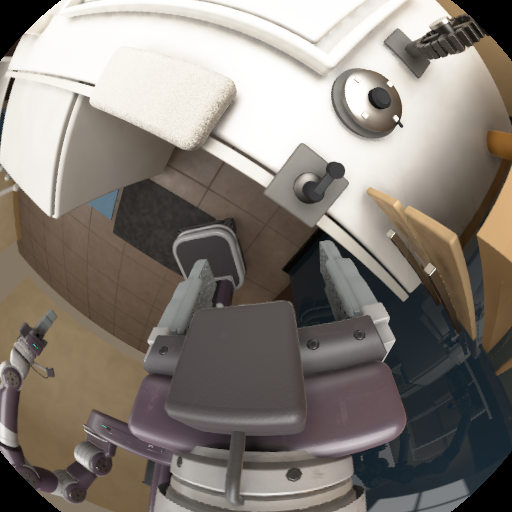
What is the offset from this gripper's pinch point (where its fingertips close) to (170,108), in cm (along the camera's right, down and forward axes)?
(-12.6, -21.3, 3.9)

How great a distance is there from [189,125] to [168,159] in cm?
104.7

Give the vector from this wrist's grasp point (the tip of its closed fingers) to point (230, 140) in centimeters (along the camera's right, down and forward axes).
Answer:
(-4.9, -19.6, 11.9)

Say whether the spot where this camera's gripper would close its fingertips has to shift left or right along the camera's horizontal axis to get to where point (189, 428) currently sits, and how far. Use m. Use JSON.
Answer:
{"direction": "left", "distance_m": 0.027}

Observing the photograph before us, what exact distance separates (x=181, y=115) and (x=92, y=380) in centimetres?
356.4

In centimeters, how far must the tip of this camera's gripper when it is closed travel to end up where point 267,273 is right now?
133.3

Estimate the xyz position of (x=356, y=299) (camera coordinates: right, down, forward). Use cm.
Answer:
(5.0, 2.2, 8.6)

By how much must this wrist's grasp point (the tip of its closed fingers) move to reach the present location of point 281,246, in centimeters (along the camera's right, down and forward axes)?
(17.3, -7.4, 120.2)

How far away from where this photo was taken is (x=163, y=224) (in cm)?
128.7

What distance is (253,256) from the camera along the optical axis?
55.50 inches

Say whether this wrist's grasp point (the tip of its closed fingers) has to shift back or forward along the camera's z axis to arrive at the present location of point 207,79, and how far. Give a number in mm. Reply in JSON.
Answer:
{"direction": "forward", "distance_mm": 20}

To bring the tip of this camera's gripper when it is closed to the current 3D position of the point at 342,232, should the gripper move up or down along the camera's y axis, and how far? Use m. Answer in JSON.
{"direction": "up", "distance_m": 0.053}

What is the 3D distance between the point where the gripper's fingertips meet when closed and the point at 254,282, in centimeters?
138.8

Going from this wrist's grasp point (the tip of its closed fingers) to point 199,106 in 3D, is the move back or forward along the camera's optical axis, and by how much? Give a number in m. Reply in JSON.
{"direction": "forward", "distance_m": 0.041}

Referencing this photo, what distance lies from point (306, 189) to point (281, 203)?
0.063 metres

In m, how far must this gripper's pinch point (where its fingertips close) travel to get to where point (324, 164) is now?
0.220

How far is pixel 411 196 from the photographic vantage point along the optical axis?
29.8cm

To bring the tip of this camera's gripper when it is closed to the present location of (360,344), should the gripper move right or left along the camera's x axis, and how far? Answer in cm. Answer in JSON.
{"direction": "right", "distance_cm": 3.0}

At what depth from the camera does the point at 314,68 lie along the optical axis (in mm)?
190

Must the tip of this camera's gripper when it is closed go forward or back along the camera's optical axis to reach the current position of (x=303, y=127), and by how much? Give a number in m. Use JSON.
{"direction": "forward", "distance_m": 0.101}
